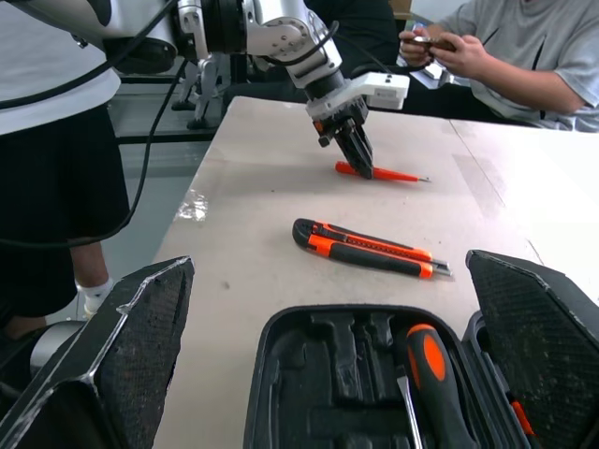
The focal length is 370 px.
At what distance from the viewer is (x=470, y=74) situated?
0.85m

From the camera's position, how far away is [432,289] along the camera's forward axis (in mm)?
310

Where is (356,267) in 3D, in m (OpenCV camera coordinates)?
(0.055, 0.038, 0.330)

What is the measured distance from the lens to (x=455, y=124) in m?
0.59

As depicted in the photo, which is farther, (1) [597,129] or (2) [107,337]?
(1) [597,129]

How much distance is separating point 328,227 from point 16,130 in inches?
17.75

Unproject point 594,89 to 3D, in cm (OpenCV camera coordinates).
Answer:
(69.1, -31.0, 84.0)

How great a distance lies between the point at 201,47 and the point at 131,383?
338mm

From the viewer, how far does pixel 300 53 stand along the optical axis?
37.3 cm

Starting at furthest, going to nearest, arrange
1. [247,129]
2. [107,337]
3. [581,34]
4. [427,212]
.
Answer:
[581,34], [247,129], [427,212], [107,337]

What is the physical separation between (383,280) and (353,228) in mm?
70

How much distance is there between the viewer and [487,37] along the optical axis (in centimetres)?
100.4

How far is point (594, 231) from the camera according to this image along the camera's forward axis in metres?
0.38

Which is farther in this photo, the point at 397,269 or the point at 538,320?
the point at 397,269

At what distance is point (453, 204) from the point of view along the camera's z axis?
412mm

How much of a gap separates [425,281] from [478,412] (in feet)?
0.39

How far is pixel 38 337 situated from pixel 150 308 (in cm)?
39.7

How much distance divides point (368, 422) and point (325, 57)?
33.4 centimetres

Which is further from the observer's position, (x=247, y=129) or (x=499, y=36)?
(x=499, y=36)

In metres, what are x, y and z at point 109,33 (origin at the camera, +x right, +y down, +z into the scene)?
(-0.148, -0.153, 0.294)

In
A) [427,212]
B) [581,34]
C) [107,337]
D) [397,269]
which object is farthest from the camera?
[581,34]

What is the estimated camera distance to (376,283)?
0.32 m

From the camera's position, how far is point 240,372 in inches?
9.79
